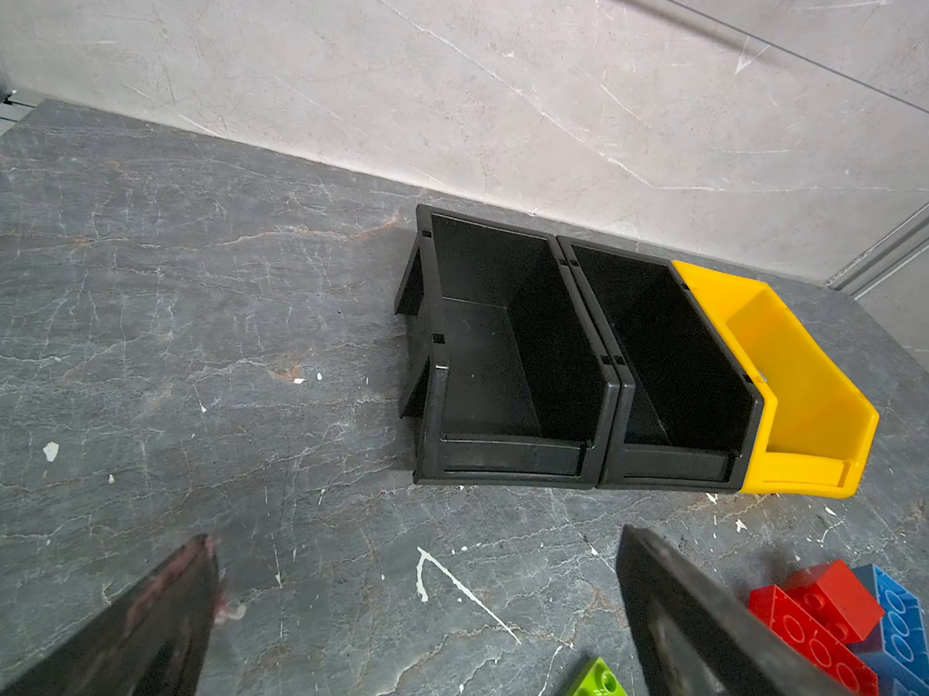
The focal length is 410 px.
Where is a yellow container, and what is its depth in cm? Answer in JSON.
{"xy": [817, 429], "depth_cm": 34.3}
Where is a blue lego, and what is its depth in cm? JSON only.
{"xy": [895, 650], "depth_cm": 26.1}
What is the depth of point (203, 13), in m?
0.383
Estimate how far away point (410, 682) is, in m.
0.197
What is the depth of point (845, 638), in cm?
25.1
